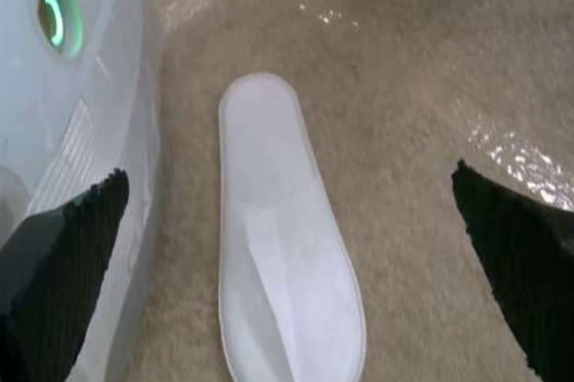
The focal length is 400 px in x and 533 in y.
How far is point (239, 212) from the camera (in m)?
0.35
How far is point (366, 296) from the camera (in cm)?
32.1
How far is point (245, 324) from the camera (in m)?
0.30
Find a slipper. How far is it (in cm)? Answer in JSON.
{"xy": [291, 315], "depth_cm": 29.9}
